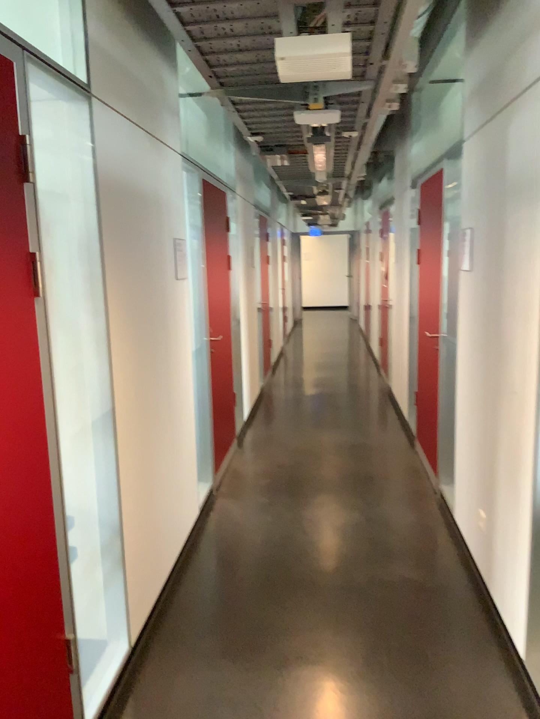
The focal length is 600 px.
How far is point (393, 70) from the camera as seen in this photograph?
2.79 m

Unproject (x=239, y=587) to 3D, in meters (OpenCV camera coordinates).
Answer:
(-0.15, 1.15, 2.93)

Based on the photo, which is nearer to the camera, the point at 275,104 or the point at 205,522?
the point at 275,104

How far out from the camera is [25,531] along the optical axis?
1.58m

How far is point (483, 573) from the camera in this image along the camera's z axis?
271 cm

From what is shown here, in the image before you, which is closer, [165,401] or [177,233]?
[165,401]

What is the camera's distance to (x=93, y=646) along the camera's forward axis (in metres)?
1.99

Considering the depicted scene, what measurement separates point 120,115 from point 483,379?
6.14ft

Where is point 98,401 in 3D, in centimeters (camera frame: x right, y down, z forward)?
(-61, 18, 214)

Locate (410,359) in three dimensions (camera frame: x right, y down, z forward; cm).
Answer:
(112, 6, 473)

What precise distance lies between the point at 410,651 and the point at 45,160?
225 centimetres

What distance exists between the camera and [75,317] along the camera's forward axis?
6.21 ft

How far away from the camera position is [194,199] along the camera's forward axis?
3.62 meters

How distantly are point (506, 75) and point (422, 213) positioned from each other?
1876 millimetres

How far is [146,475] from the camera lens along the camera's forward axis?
266cm

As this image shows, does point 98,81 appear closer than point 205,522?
Yes

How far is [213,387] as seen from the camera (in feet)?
13.7

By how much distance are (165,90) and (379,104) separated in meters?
1.06

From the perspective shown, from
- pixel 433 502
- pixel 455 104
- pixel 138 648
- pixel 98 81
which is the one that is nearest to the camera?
pixel 98 81

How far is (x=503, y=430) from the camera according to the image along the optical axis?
8.01 ft

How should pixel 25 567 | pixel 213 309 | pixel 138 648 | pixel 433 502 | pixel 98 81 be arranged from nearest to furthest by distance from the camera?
pixel 25 567, pixel 98 81, pixel 138 648, pixel 433 502, pixel 213 309

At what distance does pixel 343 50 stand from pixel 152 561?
2249 millimetres

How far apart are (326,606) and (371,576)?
1.17 ft
